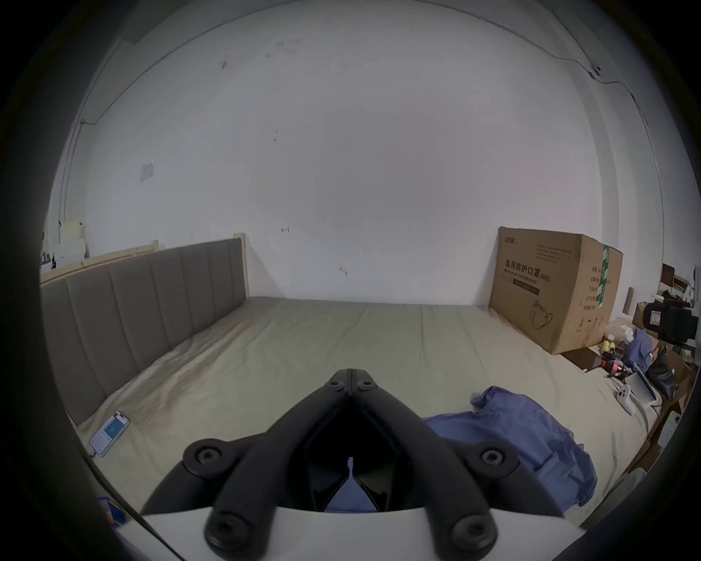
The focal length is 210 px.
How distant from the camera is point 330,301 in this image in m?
1.149

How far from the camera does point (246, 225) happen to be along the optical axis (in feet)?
3.616

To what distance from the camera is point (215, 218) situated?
1096 millimetres

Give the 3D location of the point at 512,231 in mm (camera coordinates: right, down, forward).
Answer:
(896, -278, 906)

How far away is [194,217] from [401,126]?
141.5 cm

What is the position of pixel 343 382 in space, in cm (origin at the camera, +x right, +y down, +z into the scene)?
(-0.4, 4.9, 9.2)

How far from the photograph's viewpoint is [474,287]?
112.5cm

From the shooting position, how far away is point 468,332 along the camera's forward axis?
2.593 ft

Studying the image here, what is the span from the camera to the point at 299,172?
3.331 ft

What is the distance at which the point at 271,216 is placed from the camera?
108.5cm

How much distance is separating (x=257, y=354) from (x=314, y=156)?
1.002m

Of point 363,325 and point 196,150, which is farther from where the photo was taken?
point 196,150

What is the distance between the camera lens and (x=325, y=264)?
3.730 feet

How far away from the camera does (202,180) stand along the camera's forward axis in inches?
40.75

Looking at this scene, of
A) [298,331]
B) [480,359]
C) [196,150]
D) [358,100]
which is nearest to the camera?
[480,359]

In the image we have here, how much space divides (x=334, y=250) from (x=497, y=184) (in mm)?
1062

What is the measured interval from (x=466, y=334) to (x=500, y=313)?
1.473 ft

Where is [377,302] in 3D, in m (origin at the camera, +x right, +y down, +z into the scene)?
(0.153, 0.121, 1.180)

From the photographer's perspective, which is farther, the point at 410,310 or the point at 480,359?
the point at 410,310

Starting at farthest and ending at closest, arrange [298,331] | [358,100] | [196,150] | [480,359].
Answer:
[196,150] > [358,100] > [298,331] > [480,359]

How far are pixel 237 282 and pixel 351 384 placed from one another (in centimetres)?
113.6

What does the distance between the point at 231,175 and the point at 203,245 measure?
0.569 m

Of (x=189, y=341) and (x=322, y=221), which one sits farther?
(x=322, y=221)
